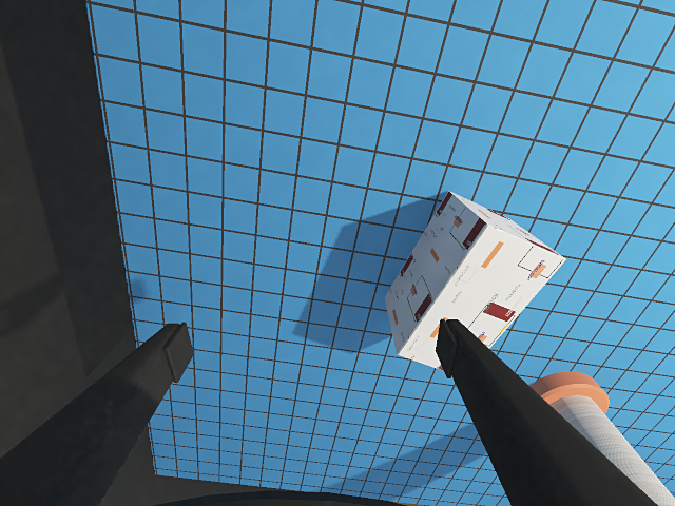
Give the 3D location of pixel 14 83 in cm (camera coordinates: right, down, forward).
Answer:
(-38.9, -20.4, 37.4)

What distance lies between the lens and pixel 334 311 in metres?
0.323

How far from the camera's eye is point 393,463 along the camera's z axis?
1.437 feet

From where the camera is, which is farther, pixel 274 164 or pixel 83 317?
pixel 83 317

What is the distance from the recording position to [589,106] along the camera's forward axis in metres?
0.235

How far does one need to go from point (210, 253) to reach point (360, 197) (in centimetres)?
15.1

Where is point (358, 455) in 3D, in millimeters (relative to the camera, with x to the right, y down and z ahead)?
(29, 282, 432)

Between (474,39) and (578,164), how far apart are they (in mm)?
133

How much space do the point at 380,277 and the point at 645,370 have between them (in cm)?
33.2

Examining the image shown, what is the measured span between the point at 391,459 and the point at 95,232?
0.610 m

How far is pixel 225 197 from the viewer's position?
10.65 inches

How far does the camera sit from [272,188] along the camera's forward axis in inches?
10.48

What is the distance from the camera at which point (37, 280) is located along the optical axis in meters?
0.449

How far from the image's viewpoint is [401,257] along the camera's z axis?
294 millimetres

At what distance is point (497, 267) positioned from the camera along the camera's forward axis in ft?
0.677

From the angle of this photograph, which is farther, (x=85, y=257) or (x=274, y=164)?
(x=85, y=257)

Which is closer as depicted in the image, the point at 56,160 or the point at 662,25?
the point at 662,25
